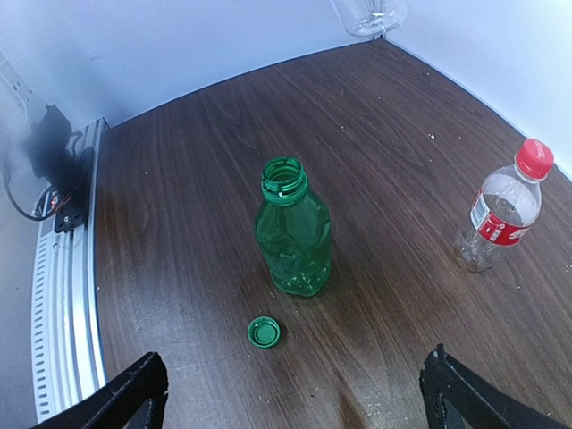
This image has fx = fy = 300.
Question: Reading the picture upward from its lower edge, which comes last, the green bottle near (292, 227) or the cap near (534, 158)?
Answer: The cap.

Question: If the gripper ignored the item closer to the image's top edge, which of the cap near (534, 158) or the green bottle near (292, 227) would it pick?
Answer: The green bottle.

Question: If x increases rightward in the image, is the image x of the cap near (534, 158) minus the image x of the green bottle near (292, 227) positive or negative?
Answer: Positive.

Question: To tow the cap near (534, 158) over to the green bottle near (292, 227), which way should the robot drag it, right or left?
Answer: Left.

